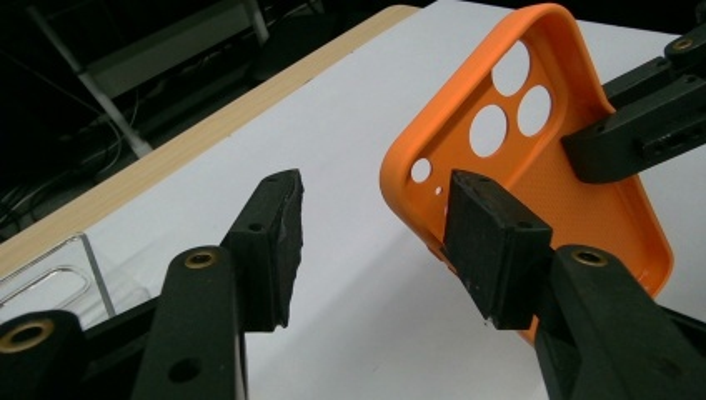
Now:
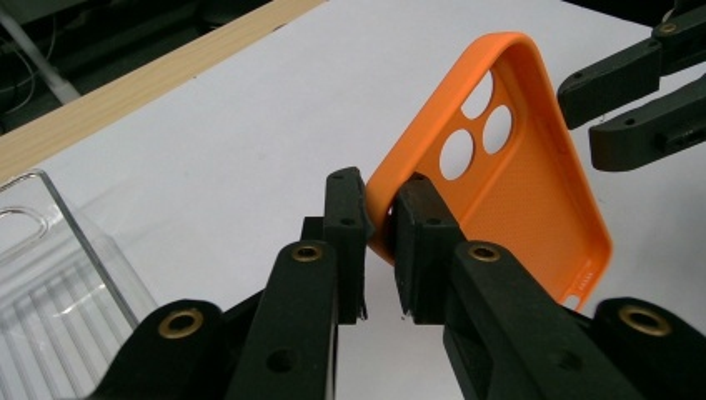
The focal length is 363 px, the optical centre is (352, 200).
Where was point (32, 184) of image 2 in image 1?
[76, 245]
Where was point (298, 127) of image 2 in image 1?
[319, 176]
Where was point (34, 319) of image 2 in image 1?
hidden
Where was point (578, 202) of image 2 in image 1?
moved
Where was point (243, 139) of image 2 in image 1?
hidden
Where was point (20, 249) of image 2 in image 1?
[73, 301]
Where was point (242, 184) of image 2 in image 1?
hidden
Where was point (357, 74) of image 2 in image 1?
[377, 119]
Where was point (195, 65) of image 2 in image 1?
[233, 124]
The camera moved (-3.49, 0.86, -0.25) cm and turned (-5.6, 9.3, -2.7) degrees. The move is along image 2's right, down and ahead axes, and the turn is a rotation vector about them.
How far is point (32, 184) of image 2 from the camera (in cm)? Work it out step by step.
Match in image 1: (76, 245)
Lens distortion: small
With the camera's turn undone = (76, 245) rotated by (5.6, -9.3, 2.7) degrees = (-30, 197)
Shift in x = -30 - 32 = -62 px
Pixels from centre = -30 - 352 = -382 px
Depth = (focal length * move right - pixels from centre * move ahead) / shift = (363 * (-3.49) - (-382) * (-0.25)) / (-62) = (-1266.87 - 95.5) / (-62) = -1362.37 / (-62) = 22.0 cm
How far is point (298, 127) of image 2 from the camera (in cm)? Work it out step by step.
Match in image 1: (319, 176)
Lens distortion: small
With the camera's turn undone = (319, 176) rotated by (5.6, -9.3, 2.7) degrees = (259, 136)
Shift in x = 259 - 298 = -39 px
Pixels from centre = 259 - 352 = -93 px
Depth = (focal length * move right - pixels from centre * move ahead) / shift = (363 * (-3.49) - (-93) * (-0.25)) / (-39) = (-1266.87 - 23.25) / (-39) = -1290.12 / (-39) = 33.1 cm
